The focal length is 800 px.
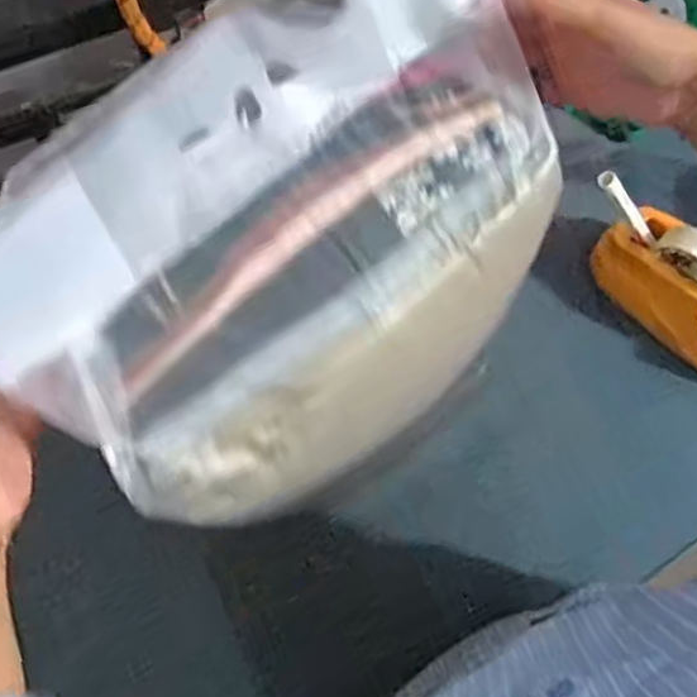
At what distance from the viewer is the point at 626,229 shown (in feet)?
2.179

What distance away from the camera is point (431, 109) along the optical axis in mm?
411

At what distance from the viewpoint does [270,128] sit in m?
0.388

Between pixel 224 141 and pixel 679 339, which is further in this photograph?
pixel 679 339

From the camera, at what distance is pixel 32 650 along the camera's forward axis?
0.618 metres

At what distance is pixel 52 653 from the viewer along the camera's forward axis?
624mm

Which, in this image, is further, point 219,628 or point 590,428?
point 590,428

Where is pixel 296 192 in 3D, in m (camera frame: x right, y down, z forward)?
(-0.025, -0.080, 0.400)

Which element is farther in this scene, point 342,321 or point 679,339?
point 679,339

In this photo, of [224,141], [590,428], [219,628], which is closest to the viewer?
[224,141]

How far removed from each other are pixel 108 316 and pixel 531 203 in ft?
0.709

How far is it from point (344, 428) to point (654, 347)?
0.414 m

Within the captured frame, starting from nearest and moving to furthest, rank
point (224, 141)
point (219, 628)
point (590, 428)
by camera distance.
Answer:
point (224, 141)
point (219, 628)
point (590, 428)

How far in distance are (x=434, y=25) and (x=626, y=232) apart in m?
0.336

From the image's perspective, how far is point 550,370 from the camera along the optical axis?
0.737m

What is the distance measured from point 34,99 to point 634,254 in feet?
1.978

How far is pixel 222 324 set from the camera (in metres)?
0.381

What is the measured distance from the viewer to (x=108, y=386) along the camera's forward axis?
372 millimetres

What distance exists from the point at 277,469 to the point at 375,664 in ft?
1.118

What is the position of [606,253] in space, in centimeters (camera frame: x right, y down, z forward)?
(23.5, -8.6, 70.3)

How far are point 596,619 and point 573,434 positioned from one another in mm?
340

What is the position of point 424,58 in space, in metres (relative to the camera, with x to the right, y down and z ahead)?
(0.041, -0.158, 0.414)

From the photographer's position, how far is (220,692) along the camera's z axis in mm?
659
